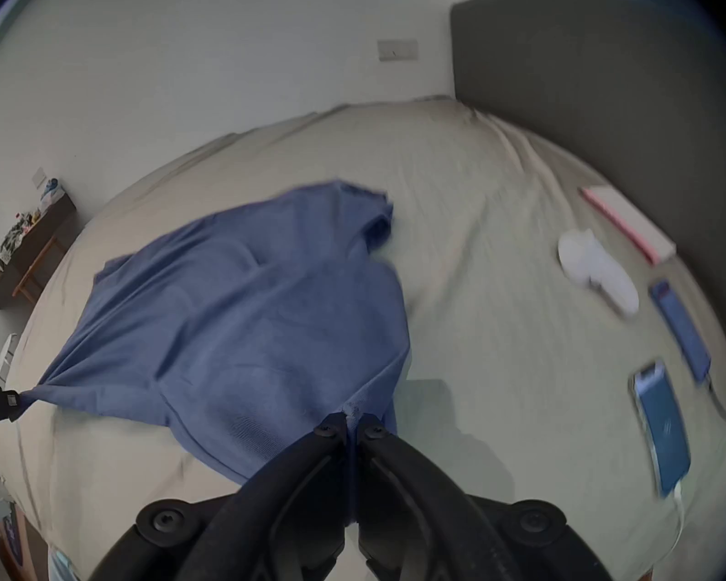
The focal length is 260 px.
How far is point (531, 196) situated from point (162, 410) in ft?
1.940

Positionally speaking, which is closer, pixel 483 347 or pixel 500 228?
pixel 483 347

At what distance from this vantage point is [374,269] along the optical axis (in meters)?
0.266

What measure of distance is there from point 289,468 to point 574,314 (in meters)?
0.307

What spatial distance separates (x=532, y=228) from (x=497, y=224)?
0.058 metres

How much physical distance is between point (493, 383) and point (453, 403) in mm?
40

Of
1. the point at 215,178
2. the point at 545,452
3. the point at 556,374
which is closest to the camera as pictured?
the point at 545,452

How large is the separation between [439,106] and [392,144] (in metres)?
0.558

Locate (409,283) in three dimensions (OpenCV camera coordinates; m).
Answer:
(0.051, -0.008, 0.279)

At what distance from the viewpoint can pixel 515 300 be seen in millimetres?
249

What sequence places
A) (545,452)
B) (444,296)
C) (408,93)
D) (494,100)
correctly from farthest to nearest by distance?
(408,93) → (494,100) → (444,296) → (545,452)

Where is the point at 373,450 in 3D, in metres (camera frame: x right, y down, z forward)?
(0.004, 0.053, 0.075)

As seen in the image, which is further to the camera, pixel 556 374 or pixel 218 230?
pixel 218 230

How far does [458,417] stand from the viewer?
184 mm

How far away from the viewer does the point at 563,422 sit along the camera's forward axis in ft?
0.528

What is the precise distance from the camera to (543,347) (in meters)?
0.210

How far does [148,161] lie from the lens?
3.117 feet

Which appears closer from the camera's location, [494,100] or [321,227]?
[321,227]

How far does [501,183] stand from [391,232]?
26.0 centimetres

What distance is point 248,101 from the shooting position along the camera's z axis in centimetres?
90.9

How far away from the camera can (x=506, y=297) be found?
0.254m

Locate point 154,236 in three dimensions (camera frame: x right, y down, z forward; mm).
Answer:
(-481, -135, 469)

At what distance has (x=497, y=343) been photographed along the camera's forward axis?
221 millimetres
